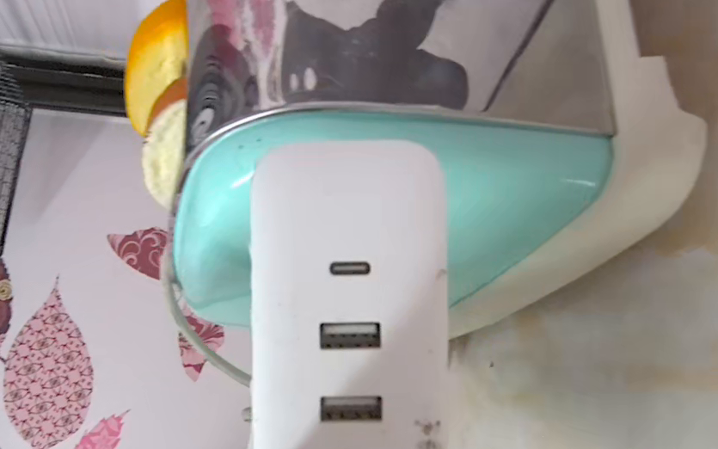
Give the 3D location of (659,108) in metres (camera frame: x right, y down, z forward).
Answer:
(0.106, -0.036, 0.227)

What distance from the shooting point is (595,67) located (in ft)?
0.785

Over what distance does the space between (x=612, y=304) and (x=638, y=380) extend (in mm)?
35

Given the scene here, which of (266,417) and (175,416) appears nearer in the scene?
(266,417)

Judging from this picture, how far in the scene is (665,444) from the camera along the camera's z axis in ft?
0.780

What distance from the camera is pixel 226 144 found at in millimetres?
210

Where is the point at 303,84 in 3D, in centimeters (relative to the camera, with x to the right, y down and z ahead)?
(-2.0, -4.4, 20.7)

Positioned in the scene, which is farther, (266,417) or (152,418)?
(152,418)

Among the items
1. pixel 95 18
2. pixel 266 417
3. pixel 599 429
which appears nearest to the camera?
pixel 266 417

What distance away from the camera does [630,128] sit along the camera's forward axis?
0.227 metres

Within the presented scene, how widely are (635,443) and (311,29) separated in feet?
0.680

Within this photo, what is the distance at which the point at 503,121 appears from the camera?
0.707 feet

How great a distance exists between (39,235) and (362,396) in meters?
0.587

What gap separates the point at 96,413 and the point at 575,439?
497 millimetres

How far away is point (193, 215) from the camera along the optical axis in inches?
9.60

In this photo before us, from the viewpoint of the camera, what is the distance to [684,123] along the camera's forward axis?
225 millimetres

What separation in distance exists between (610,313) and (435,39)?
143 mm

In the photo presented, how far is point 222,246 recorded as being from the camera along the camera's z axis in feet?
0.834

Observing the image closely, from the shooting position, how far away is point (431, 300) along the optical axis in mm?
114

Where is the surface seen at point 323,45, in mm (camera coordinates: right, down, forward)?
(-14, -57, 213)

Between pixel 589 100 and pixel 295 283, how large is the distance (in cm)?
16.5

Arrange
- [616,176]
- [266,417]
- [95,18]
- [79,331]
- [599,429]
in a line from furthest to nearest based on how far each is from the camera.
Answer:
[79,331] → [95,18] → [599,429] → [616,176] → [266,417]

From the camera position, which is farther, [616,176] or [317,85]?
[616,176]
